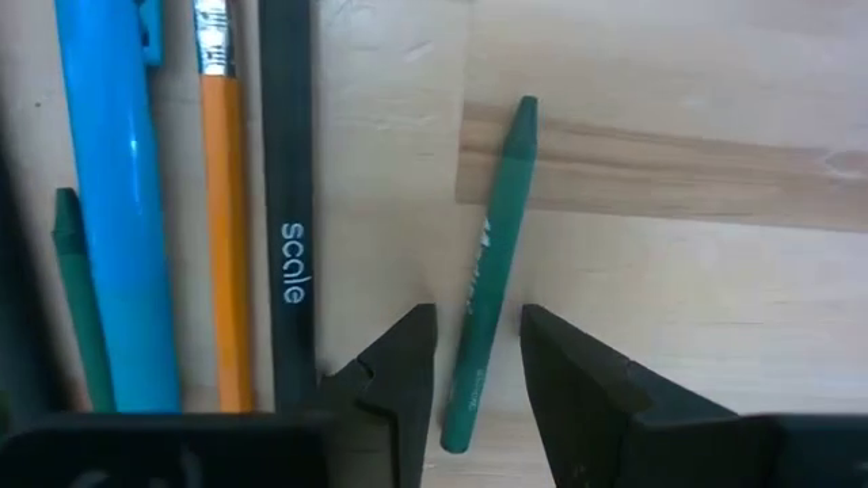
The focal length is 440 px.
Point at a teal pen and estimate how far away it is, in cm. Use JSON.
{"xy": [510, 189], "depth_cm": 9.7}
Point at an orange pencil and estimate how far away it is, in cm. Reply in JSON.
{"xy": [221, 94], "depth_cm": 8.5}
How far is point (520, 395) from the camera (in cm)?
11.2
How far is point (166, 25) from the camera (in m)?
0.085
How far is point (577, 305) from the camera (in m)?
0.107
